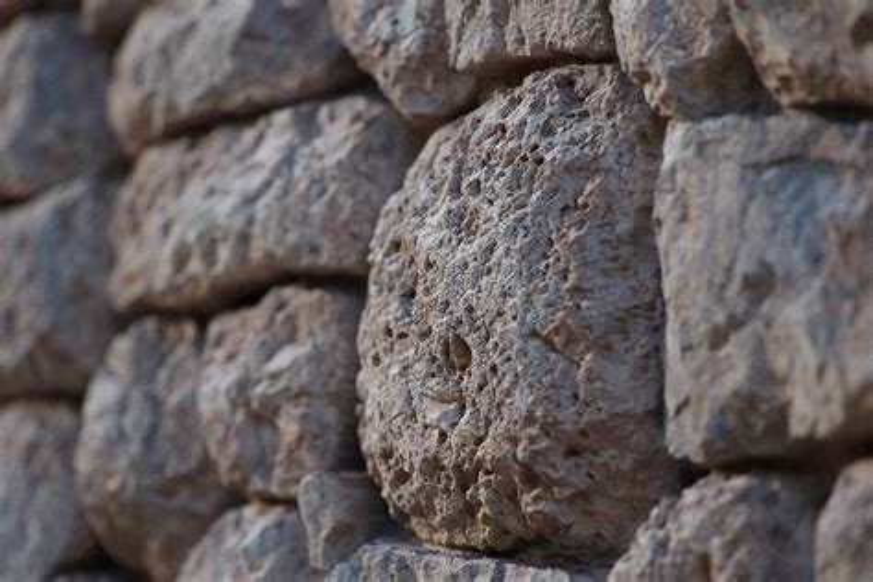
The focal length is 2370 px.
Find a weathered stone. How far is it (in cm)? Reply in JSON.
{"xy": [523, 325], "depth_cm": 170.0}
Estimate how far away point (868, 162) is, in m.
1.473
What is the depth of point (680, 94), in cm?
160.8
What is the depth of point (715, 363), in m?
1.539
